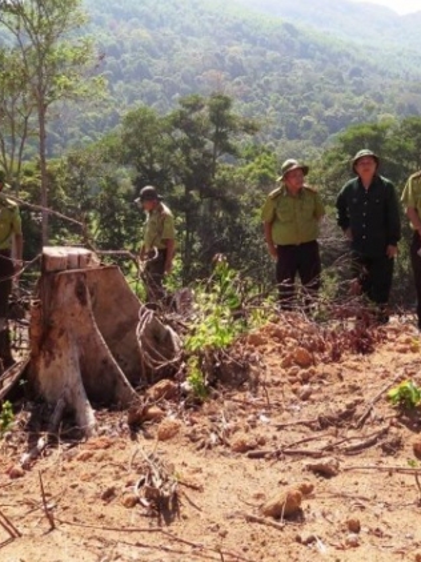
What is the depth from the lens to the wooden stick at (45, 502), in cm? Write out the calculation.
Edges: (37, 473), (53, 530)
Physical span across the view ≈ 26.5 cm
Span in pixels = √((53 − 37)² + (530 − 473)²) = 59 px
Focal length ≈ 760 px
Distance from the camera = focal length × physical span ÷ span in pixels = 760 × 26.5 ÷ 59 = 341.4 cm
